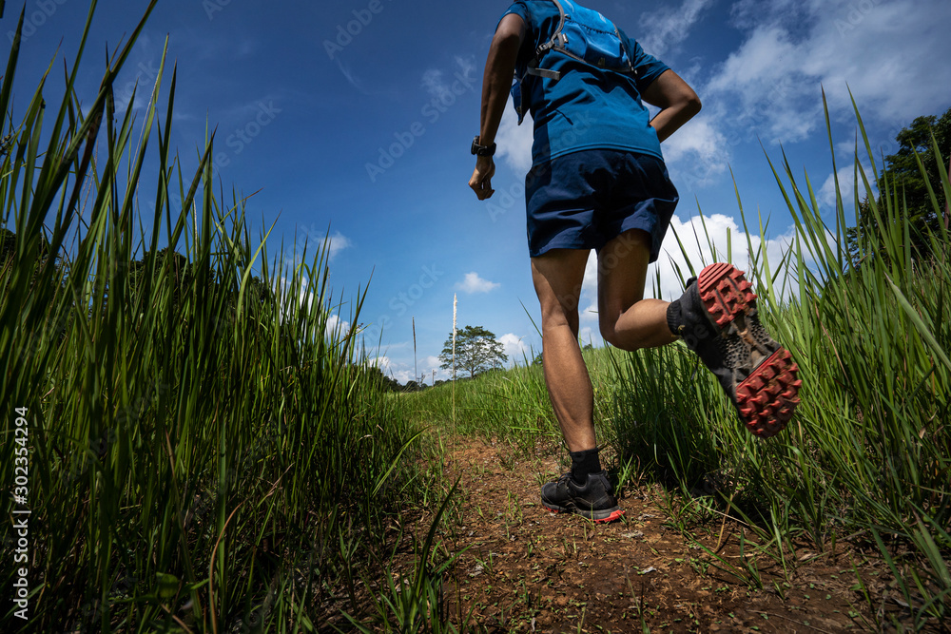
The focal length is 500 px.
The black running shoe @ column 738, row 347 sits 92.7 cm from the camera.
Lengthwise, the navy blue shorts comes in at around 34.6 cm.
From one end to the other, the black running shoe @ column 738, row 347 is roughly 32.0 cm.
